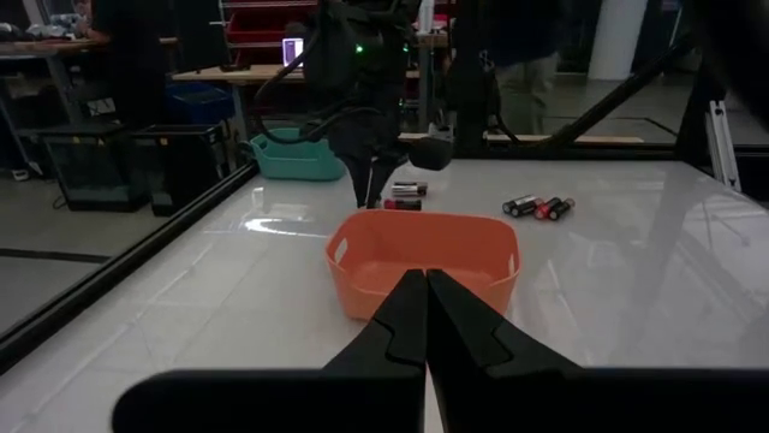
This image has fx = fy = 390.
Is the silver-and-dark battery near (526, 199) to the right of the orange tray near (386, 242) or to the left of it, in the image?
A. right B. left
A
Would the gripper's fingertips be past the silver-and-dark battery after a 200 millimetres push forward?
A. No B. Yes
A
Say the robot moves its gripper 500 millimetres forward in the direction it's pointing. Would the fingertips end up past where they'd be level with the orange tray near (386, 242)?
A. Yes B. No
A
